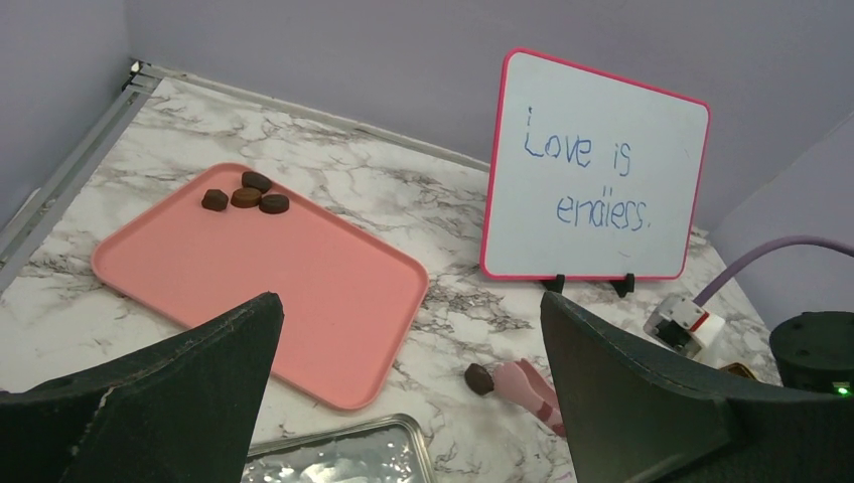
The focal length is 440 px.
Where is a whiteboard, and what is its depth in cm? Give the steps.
Pixel: (600, 145)
Edges: (580, 278), (609, 75)
Size in the image = √((609 - 580)² + (278 - 75)²) = 205 px
True size ≈ 29.6 cm
Depth = focal length × true size / size in the image = 440 × 29.6 / 205 = 63.5 cm
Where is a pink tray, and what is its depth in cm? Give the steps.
Pixel: (190, 259)
Edges: (148, 210), (400, 346)
Size in the image = √((400 - 148)² + (346 - 210)²) = 286 px
True size ≈ 31.1 cm
Depth = focal length × true size / size in the image = 440 × 31.1 / 286 = 47.8 cm
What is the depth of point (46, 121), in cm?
47.8
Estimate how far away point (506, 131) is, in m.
0.560
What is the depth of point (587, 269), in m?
0.658
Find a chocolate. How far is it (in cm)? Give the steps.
Pixel: (478, 379)
Edges: (467, 368), (490, 391)
Size in the image = √((490 - 467)² + (391 - 368)²) = 33 px
True size ≈ 3.6 cm
Depth = focal length × true size / size in the image = 440 × 3.6 / 33 = 48.0 cm
